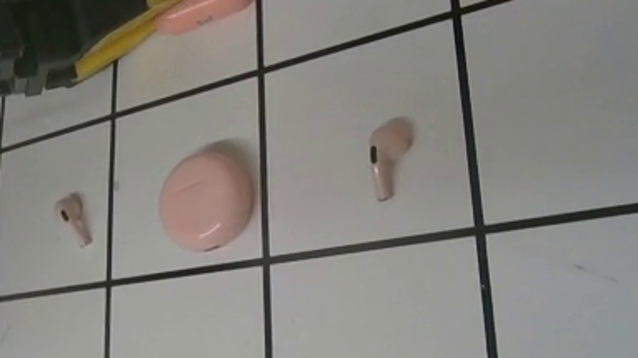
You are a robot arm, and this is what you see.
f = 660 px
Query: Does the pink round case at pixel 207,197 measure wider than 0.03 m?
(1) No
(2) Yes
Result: (2)
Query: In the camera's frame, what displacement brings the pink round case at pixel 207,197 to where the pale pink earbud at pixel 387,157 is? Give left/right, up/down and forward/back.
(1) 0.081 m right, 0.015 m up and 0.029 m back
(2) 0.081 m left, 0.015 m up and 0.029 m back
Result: (1)
